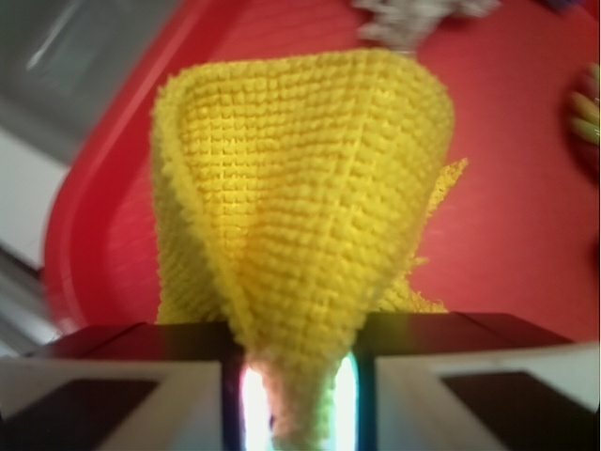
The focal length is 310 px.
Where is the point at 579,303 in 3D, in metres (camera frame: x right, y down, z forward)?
(0.132, 0.033, 0.125)

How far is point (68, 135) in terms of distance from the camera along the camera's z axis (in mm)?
145

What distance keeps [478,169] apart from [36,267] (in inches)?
8.05

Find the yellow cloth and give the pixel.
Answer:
(301,196)

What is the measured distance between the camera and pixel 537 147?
0.431 ft

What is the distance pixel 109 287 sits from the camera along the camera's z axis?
0.12 metres

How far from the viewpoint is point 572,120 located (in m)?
0.13

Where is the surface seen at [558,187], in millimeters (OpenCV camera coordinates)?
(123, -19, 130)

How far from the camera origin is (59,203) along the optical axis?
11.3 centimetres

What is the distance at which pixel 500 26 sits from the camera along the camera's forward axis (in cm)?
13.7

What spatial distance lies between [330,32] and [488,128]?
0.08 m

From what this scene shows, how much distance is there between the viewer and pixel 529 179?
130 millimetres

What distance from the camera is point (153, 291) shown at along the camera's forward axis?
0.12m

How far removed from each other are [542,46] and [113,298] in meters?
0.23

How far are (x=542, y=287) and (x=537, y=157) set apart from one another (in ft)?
0.19
